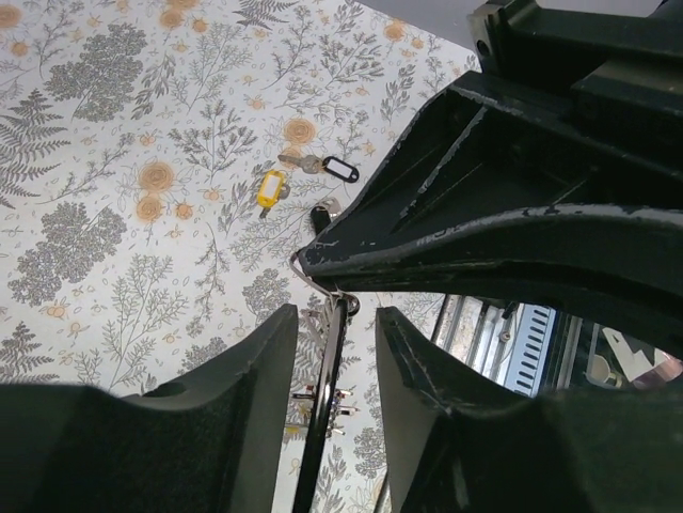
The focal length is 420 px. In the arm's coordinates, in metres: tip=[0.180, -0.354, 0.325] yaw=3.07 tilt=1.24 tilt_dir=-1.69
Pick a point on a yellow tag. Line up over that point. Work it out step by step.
Yellow tag: at (269, 192)
Going straight down, the gripper lands at: (294, 382)
Gap right in the picture ≈ -0.039 m
Gap up in the picture ≈ 0.214 m
Picture right, in the arm's axes = (cos(yaw), sin(yaw)) = (cos(3.07), sin(3.07)) = (-0.997, 0.072)
Picture up, in the arm's axes = (-sin(yaw), cos(yaw)) = (-0.072, -0.997)
Move = gap right × picture right + gap up × picture up = -0.039 × (-0.997, 0.072) + 0.214 × (-0.072, -0.997) = (0.023, -0.216) m
New position = tip + move = (0.180, -0.354) + (0.023, -0.216) = (0.203, -0.570) m
Length of the move = √(0.023² + (-0.216)²) = 0.217 m
Already lined up (within 0.02 m)? 0.217 ≥ 0.02, so no
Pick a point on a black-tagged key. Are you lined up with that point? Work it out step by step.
Black-tagged key: at (337, 168)
Going straight down, the gripper lands at: (294, 382)
Gap right in the picture ≈ 0.042 m
Gap up in the picture ≈ 0.254 m
Picture right, in the arm's axes = (cos(yaw), sin(yaw)) = (cos(3.07), sin(3.07)) = (-0.997, 0.072)
Picture up, in the arm's axes = (-sin(yaw), cos(yaw)) = (-0.072, -0.997)
Move = gap right × picture right + gap up × picture up = 0.042 × (-0.997, 0.072) + 0.254 × (-0.072, -0.997) = (-0.060, -0.250) m
New position = tip + move = (0.180, -0.354) + (-0.060, -0.250) = (0.120, -0.604) m
Length of the move = √((-0.060)² + (-0.250)²) = 0.257 m
Lined up (within 0.02 m)? 0.257 ≥ 0.02, so no
